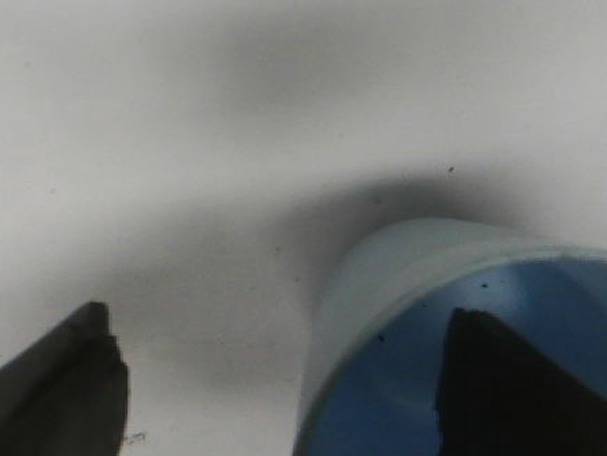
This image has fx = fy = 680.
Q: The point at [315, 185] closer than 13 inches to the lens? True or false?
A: true
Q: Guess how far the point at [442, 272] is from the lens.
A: approx. 6.9 inches
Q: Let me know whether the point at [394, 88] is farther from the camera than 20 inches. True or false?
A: false
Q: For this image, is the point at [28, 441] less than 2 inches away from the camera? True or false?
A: false
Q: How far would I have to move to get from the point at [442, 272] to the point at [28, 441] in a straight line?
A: approx. 4.6 inches
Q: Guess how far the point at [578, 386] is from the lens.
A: approx. 3.7 inches
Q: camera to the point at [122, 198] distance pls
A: approx. 6.8 inches
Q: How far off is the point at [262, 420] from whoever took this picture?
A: approx. 7.2 inches
